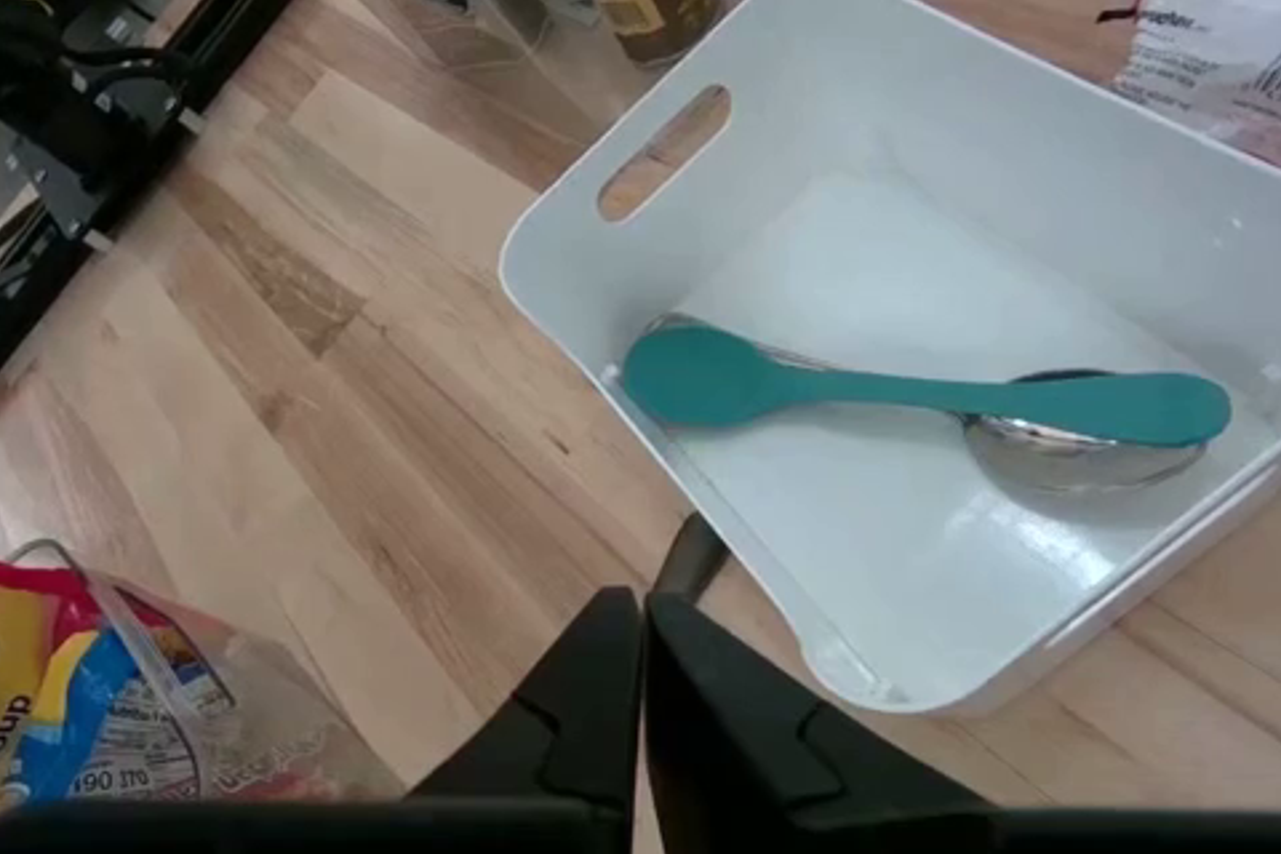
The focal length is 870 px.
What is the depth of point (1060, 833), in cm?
3.5
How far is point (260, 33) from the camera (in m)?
0.61
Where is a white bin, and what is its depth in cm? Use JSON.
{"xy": [943, 220], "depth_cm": 29.4}
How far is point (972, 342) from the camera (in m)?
0.28
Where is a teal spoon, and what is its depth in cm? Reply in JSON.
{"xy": [700, 377], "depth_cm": 30.4}
